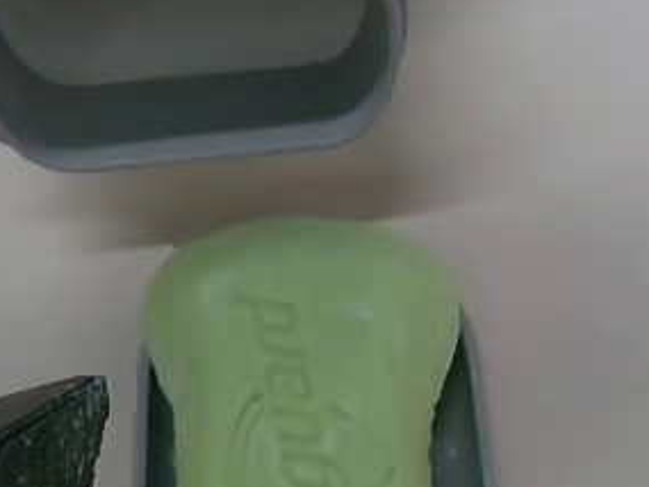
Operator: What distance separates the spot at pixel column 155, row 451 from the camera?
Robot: 0.145 meters
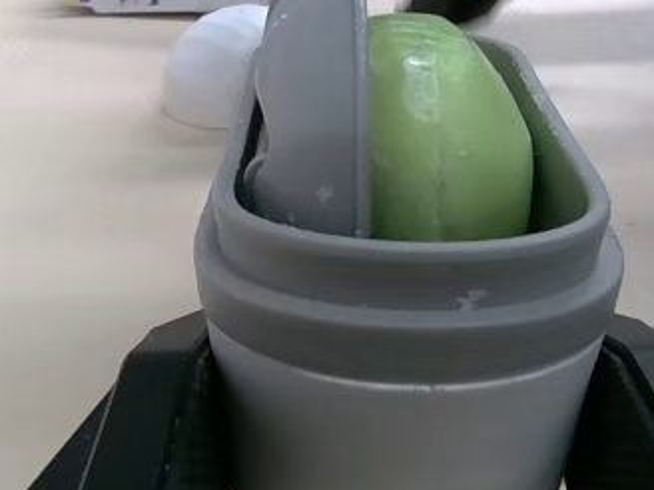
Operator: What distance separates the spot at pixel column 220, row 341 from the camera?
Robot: 0.077 meters
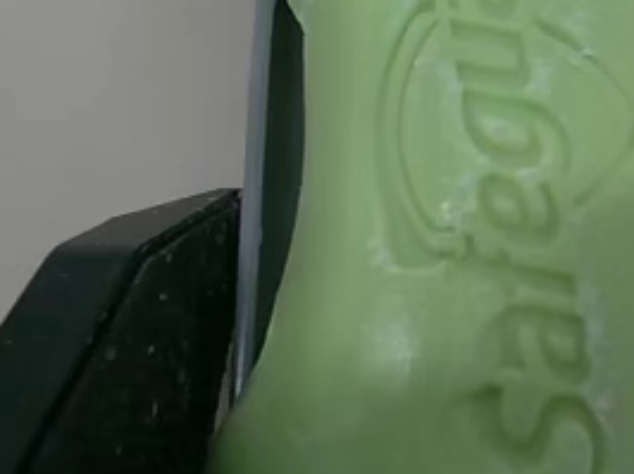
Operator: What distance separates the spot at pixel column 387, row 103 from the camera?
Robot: 0.078 meters
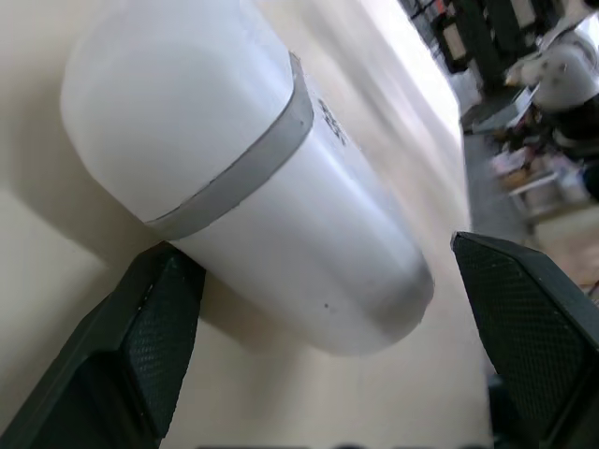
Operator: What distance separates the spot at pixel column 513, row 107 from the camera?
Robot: 0.203 meters
